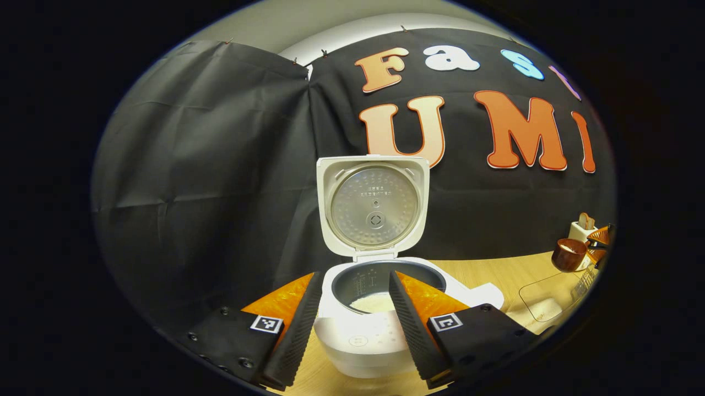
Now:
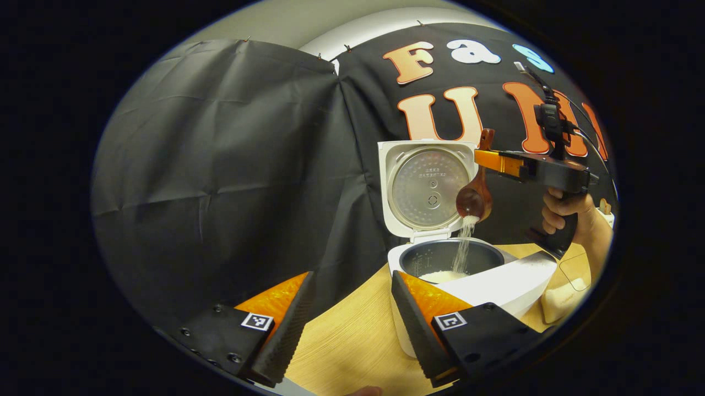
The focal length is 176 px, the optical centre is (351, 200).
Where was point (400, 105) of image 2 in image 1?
[361, 115]
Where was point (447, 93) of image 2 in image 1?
[411, 103]
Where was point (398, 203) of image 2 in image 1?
[338, 222]
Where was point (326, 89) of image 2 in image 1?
[293, 96]
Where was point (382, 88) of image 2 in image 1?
[348, 97]
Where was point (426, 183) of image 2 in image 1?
[368, 202]
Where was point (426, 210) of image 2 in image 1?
[368, 230]
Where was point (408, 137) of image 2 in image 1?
[365, 150]
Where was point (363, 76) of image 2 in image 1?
[331, 83]
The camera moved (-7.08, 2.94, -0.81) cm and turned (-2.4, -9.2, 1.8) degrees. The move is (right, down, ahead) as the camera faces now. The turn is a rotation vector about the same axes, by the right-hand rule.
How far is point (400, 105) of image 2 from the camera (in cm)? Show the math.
In image 1: (361, 115)
Lens distortion: too large to triangulate
Depth by eye ≈ 60.8 cm
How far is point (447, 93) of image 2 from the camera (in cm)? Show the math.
In image 1: (411, 103)
Lens distortion: too large to triangulate
Depth by eye ≈ 45.4 cm
